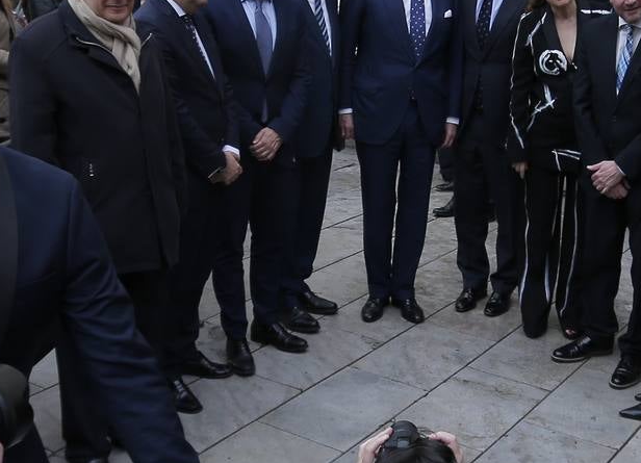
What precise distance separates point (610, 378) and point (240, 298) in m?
1.79

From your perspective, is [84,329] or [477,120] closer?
[84,329]

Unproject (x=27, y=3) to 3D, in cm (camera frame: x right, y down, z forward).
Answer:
(-180, -141, 622)

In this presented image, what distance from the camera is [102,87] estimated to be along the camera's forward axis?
3448 millimetres

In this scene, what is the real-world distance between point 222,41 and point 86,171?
1.21 meters

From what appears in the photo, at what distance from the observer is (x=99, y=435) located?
363 centimetres

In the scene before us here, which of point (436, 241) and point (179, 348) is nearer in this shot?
point (179, 348)

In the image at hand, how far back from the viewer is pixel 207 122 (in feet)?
13.9

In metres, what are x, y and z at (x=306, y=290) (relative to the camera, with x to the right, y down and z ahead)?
(-0.07, 0.32, 5.15)

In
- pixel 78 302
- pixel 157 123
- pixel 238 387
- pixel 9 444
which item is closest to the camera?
pixel 9 444

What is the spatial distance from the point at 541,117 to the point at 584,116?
0.28 meters

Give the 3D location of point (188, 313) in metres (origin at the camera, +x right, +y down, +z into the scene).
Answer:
(-0.58, 0.37, 4.33)

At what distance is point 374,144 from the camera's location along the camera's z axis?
4949 mm

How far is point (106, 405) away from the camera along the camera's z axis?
1.97 m

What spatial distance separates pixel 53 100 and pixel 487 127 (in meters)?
2.34

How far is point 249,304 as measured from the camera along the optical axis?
5346mm

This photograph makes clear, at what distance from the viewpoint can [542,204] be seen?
15.2 ft

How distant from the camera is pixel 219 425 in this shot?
402cm

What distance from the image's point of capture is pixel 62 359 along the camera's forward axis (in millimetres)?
3657

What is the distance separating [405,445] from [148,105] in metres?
2.18

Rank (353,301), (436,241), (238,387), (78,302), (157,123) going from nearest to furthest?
(78,302) → (157,123) → (238,387) → (353,301) → (436,241)

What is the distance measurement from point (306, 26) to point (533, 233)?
4.97 feet

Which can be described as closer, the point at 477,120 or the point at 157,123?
the point at 157,123
